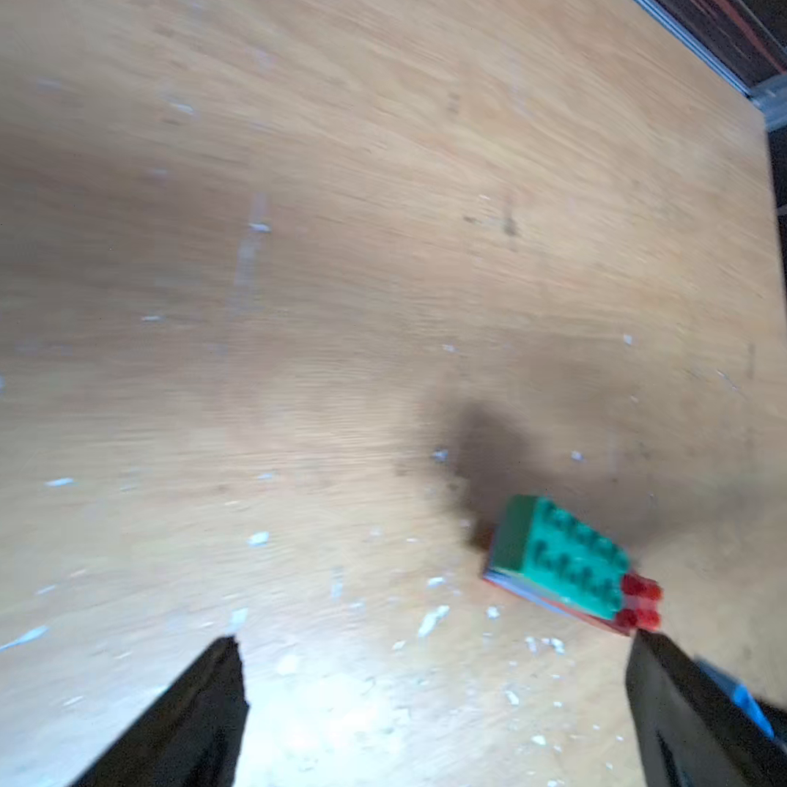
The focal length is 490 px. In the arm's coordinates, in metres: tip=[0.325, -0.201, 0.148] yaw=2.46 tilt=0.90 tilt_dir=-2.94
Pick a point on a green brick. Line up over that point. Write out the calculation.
Green brick: at (552, 555)
Where the gripper would land: (220, 563)
Offset right in the picture ≈ 0.112 m
Offset up in the picture ≈ 0.001 m
Picture right, in the arm's axes = (cos(yaw), sin(yaw)) = (cos(2.46), sin(2.46)) = (-0.777, 0.630)
Picture up, in the arm's axes = (-sin(yaw), cos(yaw)) = (-0.630, -0.777)
Move = offset right × picture right + offset up × picture up = 0.112 × (-0.777, 0.630) + 0.001 × (-0.630, -0.777) = (-0.088, 0.070) m
Target = tip + move = (0.325, -0.201) + (-0.088, 0.070) = (0.237, -0.131) m
Length of the move = √((-0.088)² + 0.070²) = 0.112 m
Lined up to begin with (within 0.02 m)? 0.112 ≥ 0.02, so no
